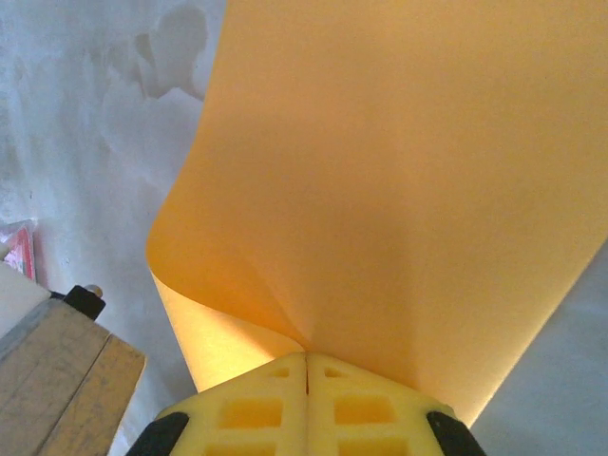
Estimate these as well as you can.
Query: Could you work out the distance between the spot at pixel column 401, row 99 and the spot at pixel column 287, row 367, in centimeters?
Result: ~6.0 centimeters
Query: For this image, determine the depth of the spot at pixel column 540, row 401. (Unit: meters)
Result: ~0.064 meters
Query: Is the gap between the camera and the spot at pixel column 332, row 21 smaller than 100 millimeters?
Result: Yes
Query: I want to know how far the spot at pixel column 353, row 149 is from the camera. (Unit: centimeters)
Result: ~8.0 centimeters
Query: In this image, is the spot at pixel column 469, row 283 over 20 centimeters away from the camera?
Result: No
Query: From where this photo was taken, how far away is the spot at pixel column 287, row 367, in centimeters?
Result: ~8.2 centimeters
